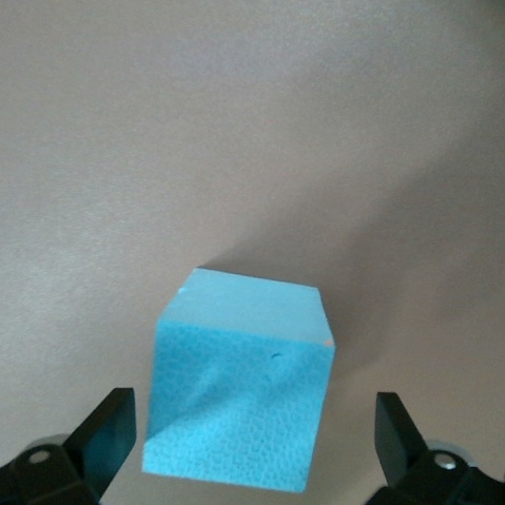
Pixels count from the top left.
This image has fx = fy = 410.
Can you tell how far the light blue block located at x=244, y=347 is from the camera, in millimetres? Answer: 132
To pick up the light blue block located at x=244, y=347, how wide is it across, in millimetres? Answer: 57
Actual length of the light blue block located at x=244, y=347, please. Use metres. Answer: 0.080
